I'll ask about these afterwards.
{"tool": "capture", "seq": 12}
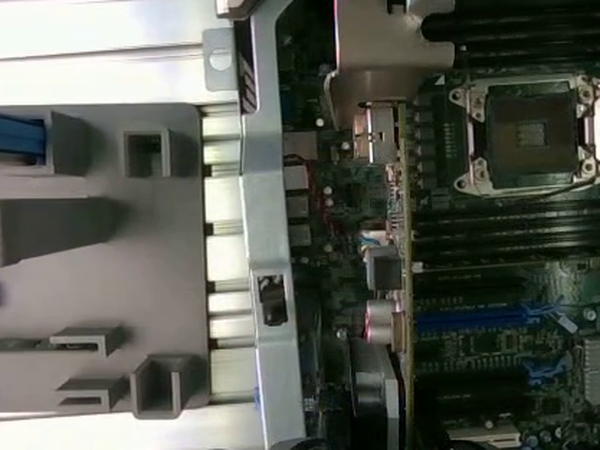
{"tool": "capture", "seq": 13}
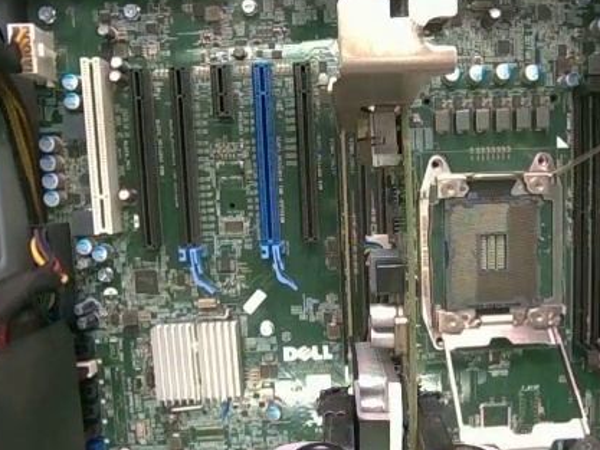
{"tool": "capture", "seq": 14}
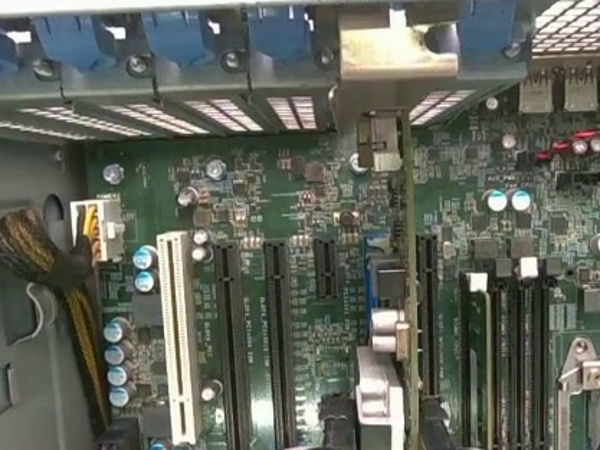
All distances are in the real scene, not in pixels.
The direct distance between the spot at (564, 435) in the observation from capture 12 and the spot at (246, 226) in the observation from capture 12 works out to 11.2 inches.
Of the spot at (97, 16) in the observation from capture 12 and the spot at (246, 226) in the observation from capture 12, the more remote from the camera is the spot at (97, 16) in the observation from capture 12.
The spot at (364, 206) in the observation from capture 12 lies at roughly 14.3 inches from the camera.
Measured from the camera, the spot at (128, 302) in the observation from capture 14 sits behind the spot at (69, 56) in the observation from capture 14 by 4.9 inches.
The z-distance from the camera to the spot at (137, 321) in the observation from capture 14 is 9.3 inches.
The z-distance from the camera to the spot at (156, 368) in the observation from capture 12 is 15.1 inches.
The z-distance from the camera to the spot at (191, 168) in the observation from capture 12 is 15.1 inches.
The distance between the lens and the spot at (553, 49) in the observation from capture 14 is 7.4 inches.
